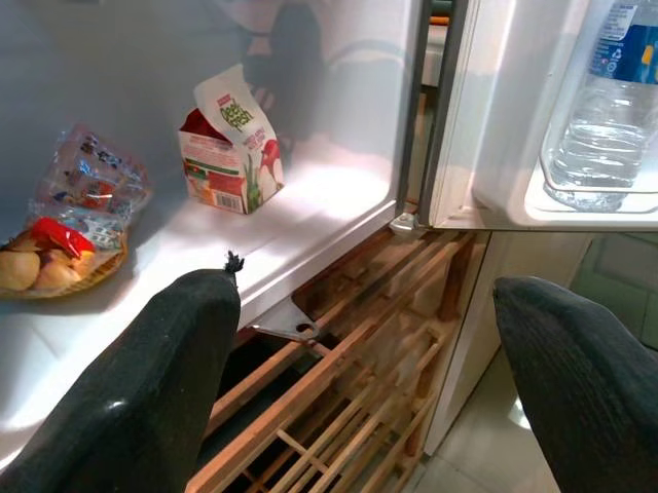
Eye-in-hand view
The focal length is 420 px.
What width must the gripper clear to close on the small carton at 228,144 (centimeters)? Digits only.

8.7

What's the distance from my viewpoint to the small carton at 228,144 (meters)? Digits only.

0.334

